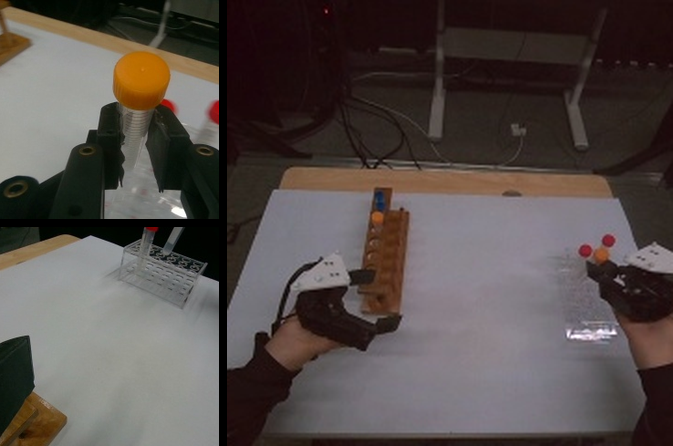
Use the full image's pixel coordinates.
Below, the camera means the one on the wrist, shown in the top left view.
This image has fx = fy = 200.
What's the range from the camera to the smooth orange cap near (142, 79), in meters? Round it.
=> Approx. 0.06 m.
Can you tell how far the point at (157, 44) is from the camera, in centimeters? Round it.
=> Approx. 160 cm.
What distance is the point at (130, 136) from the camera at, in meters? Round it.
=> Approx. 0.09 m.
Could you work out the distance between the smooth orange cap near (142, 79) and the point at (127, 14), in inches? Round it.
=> Approx. 86 in.
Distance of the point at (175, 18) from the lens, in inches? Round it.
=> Approx. 76 in.
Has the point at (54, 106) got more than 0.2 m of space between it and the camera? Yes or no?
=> Yes.
